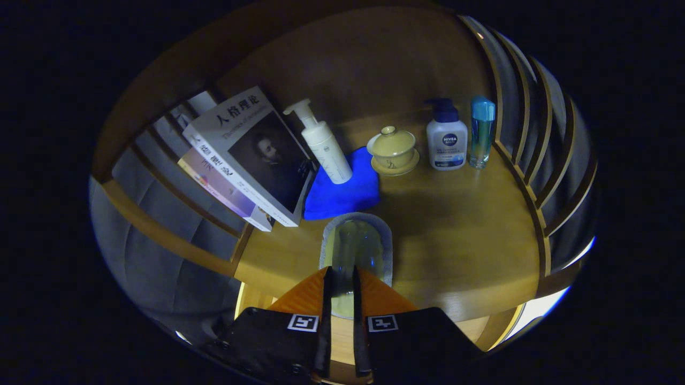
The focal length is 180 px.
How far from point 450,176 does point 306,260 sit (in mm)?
280

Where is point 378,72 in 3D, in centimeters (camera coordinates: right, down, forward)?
(5.0, -23.5, 20.7)

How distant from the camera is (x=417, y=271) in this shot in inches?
7.35

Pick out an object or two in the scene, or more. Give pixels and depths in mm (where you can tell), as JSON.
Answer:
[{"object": "blue bottle", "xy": [481, 131], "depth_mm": 175}, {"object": "saucer", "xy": [404, 169], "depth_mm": 277}, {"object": "clear glass cup", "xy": [357, 243]}, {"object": "dark pump", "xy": [445, 111], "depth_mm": 176}, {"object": "white pump bottle", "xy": [323, 144], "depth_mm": 252}, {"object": "blue cloth", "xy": [344, 195], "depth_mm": 285}]

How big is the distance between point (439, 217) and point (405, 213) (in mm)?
50

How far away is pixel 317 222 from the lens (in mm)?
295

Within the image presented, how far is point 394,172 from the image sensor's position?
284mm

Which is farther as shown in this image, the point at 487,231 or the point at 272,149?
the point at 272,149

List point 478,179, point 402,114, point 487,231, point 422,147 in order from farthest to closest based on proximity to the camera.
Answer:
1. point 422,147
2. point 402,114
3. point 478,179
4. point 487,231

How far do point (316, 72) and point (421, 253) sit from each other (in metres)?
0.360

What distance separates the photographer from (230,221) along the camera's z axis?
1.002 ft

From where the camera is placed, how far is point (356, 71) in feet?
0.693

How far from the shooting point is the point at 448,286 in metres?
0.158

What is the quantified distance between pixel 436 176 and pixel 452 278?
0.186 metres

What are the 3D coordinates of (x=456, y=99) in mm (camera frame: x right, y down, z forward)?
(189, -198, 209)

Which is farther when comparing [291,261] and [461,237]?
[291,261]

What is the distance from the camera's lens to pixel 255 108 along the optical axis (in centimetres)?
22.1

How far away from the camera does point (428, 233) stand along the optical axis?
0.699ft
